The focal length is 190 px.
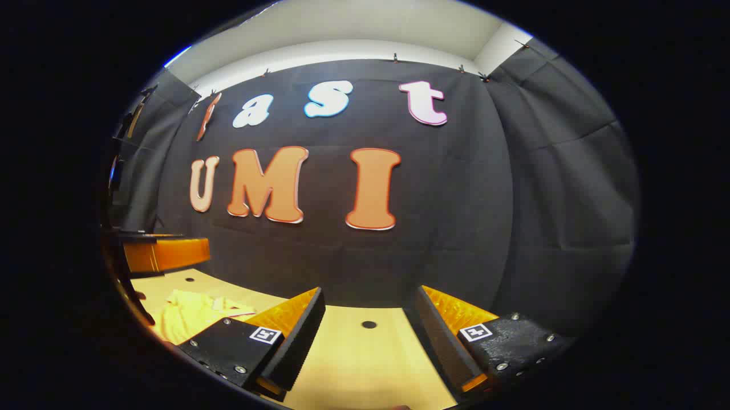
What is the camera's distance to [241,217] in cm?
61.3

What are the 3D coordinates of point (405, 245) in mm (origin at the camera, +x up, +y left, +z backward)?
(-135, -136, -603)

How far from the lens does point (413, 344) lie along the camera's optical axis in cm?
35.7

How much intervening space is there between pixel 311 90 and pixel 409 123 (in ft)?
1.453

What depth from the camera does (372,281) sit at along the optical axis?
24.14 inches

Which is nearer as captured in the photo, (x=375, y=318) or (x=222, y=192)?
(x=375, y=318)

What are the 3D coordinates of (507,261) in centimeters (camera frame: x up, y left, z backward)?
(-22.9, -55.6, -53.3)

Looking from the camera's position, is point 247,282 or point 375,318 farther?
point 247,282

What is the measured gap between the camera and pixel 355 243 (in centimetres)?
60.7

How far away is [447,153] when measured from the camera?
58.7cm

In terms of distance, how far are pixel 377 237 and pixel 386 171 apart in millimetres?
252

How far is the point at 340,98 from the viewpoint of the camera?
592 mm

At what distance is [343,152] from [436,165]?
12.84 inches

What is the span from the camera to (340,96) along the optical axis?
0.591 metres

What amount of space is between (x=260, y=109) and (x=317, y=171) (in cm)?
46.8

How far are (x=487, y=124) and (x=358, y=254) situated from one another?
78.0 centimetres

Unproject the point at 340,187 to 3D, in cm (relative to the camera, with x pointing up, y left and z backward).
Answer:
(8.5, 8.5, -60.3)

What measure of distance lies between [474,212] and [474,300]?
1.398ft

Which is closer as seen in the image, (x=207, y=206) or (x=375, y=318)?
(x=375, y=318)

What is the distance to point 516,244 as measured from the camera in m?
0.505

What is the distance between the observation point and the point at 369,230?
0.604 m
